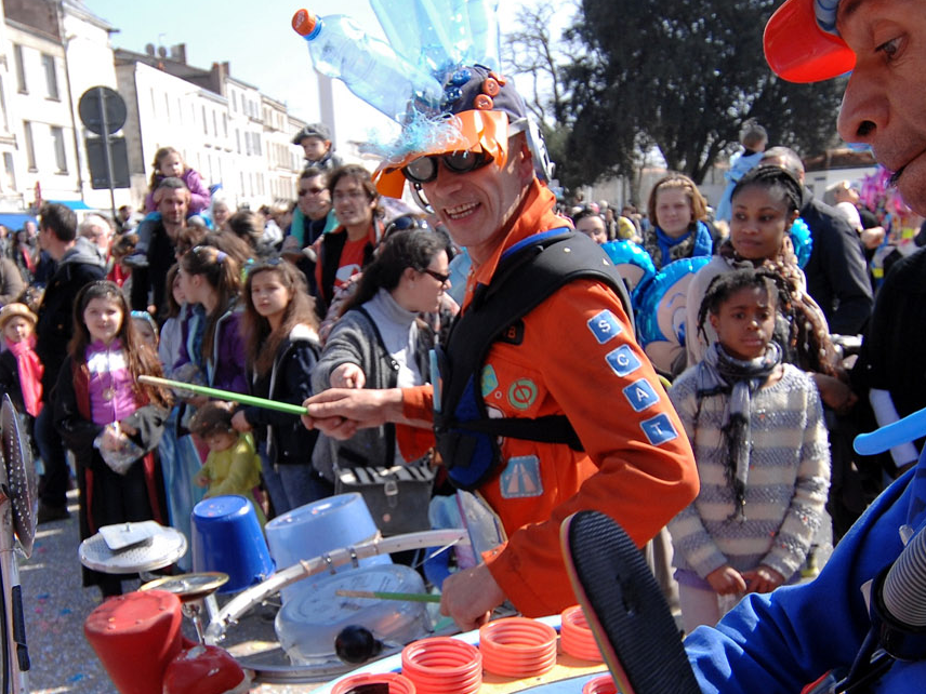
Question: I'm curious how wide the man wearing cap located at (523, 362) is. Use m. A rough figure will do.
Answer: Around 0.6 m.

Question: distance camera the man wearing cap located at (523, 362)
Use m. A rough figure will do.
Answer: Around 1.9 m.

